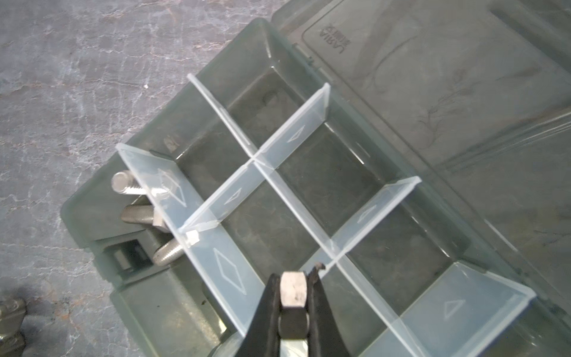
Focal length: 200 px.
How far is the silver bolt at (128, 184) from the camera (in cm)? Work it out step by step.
True size ≈ 1.6 cm
Edges: (128, 170), (128, 194)
Size in pixels = 194 - 170 = 24 px
Depth = focal length · true size / size in pixels = 200 · 1.6 / 24 = 13.3 cm
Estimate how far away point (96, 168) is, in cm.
20.2
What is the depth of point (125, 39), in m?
0.217
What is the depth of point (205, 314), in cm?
17.1
